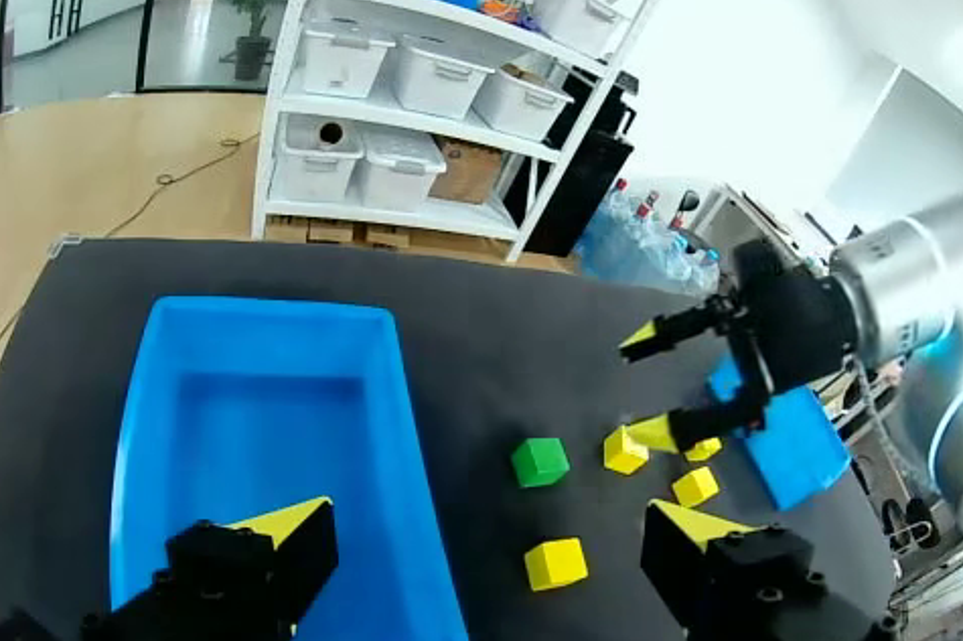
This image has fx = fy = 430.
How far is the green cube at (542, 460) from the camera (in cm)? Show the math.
Real span: about 4.1 cm
Endpoints: (514, 468), (565, 455)
Apparent span = sqrt((565 - 514)^2 + (468 - 455)^2) = 53 px
Depth = focal length * real span / apparent span = 430 * 4.1 / 53 = 33.3 cm
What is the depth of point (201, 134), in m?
1.646
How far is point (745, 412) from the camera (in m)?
0.245
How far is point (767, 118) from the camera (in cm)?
213.7
